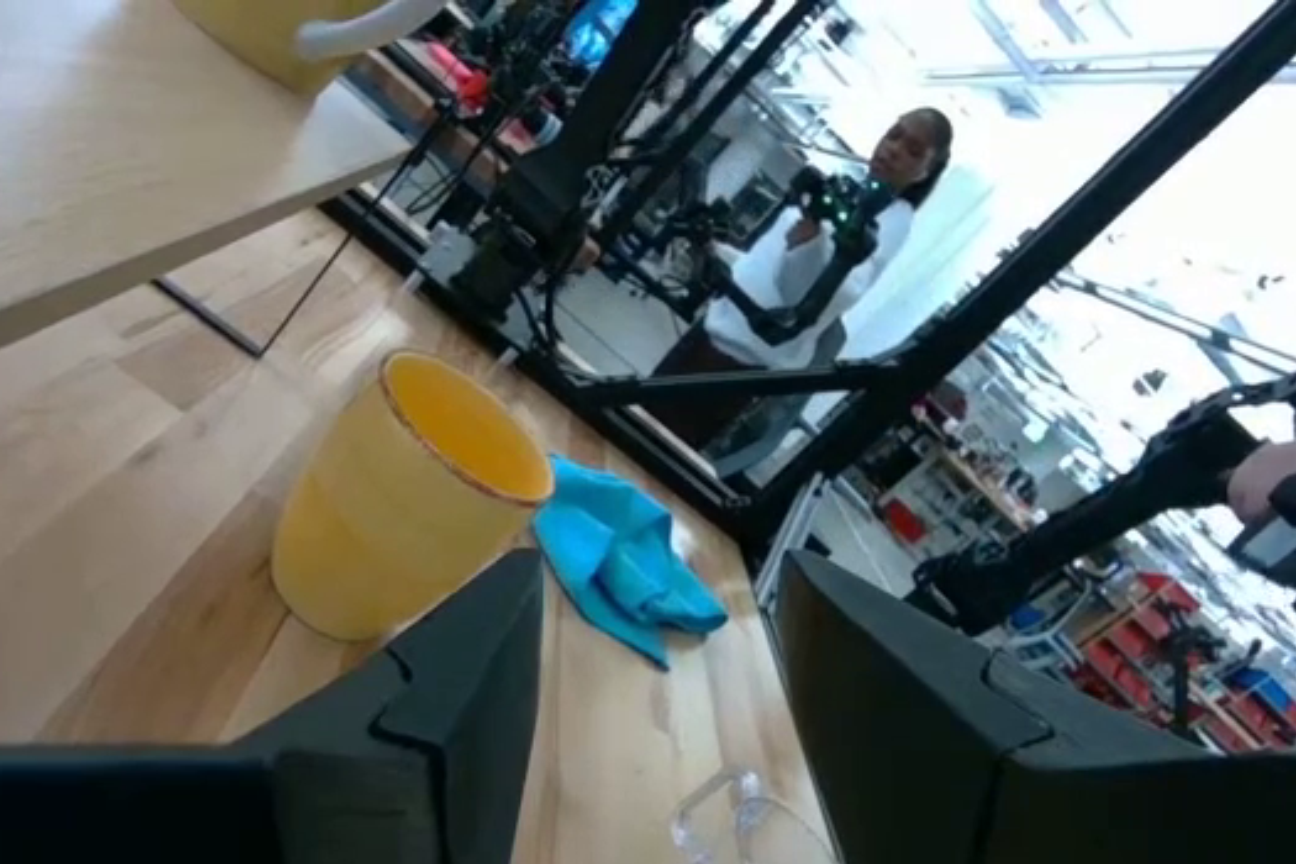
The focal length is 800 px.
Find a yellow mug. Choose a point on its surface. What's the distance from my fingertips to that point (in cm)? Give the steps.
Where the fingertips would meet: pixel (675, 590), depth ≈ 11.0 cm
Yellow mug: pixel (423, 490), depth ≈ 29.6 cm
Forward = object depth - fingertip depth = 29.6 - 11.0 = 18.6 cm
Right of the fingertips ≈ -7.6 cm
Down from the fingertips ≈ -0.4 cm
Straight-line distance = √(forward² + right² + down²) = √(18.6² + (-7.6)² + (-0.4)²) = 20.1 cm
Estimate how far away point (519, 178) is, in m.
0.72
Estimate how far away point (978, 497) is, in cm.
397.2
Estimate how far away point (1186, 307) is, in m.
3.65
